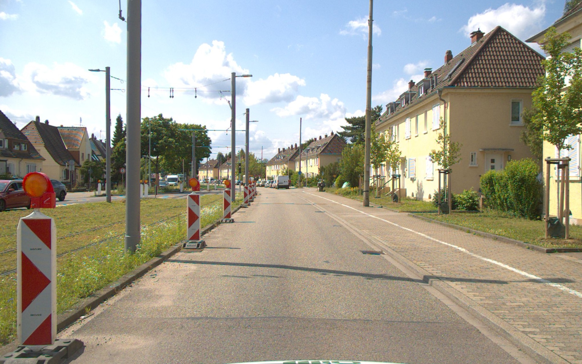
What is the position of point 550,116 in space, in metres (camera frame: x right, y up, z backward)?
(5.98, 1.41, -11.50)

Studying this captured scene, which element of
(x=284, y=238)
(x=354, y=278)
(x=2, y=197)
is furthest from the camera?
(x=2, y=197)

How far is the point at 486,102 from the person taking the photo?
27.6 meters

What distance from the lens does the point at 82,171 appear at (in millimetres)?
72349

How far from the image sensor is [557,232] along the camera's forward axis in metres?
11.5

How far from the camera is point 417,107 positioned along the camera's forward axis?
111 ft

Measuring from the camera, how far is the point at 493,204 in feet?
68.1

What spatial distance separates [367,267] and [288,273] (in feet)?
5.00

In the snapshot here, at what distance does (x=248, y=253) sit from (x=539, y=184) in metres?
12.6

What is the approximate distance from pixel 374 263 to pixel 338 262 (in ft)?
2.18

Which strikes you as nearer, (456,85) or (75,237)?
(75,237)

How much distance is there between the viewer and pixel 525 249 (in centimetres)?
1029

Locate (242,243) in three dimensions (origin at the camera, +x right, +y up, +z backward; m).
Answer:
(-1.24, -1.43, -11.50)

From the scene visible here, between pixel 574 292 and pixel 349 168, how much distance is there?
1541 inches

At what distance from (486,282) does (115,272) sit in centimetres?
547

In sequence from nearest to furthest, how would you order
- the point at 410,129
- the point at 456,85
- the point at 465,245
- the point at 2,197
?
1. the point at 465,245
2. the point at 2,197
3. the point at 456,85
4. the point at 410,129

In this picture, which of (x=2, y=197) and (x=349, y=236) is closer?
(x=349, y=236)

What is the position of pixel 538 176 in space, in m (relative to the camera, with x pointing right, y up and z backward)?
(8.87, 0.07, -17.85)

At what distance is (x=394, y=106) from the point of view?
44763 millimetres

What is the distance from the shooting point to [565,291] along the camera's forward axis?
6.51 meters

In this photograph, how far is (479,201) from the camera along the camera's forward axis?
76.4 feet

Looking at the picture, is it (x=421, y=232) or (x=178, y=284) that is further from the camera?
(x=421, y=232)

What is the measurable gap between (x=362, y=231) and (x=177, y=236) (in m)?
5.24
